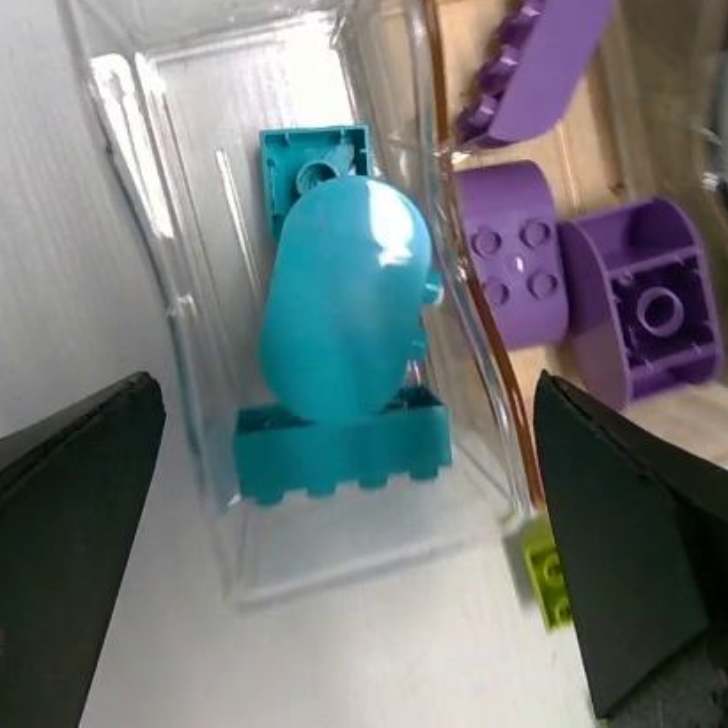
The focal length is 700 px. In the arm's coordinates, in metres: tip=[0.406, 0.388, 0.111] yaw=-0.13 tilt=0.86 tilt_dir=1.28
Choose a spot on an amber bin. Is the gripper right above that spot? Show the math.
Amber bin: pixel (633, 139)
Going straight down, the gripper lands at: (332, 374)
Error right in the image: about 0.106 m
Error up in the image: about 0.072 m
Image right, in the arm's axes = (cos(yaw), sin(yaw)) = (cos(-0.13), sin(-0.13)) = (0.992, -0.130)
Image up, in the arm's axes = (-sin(yaw), cos(yaw)) = (0.130, 0.992)
Move = error right * image right + error up * image up = 0.106 * (0.992, -0.130) + 0.072 * (0.130, 0.992) = (0.115, 0.058) m
Target = tip + move = (0.406, 0.388) + (0.115, 0.058) = (0.521, 0.446) m
Distance to move = sqrt(0.115^2 + 0.058^2) = 0.129 m
Lined up (within 0.02 m)? 0.129 >= 0.02, so no
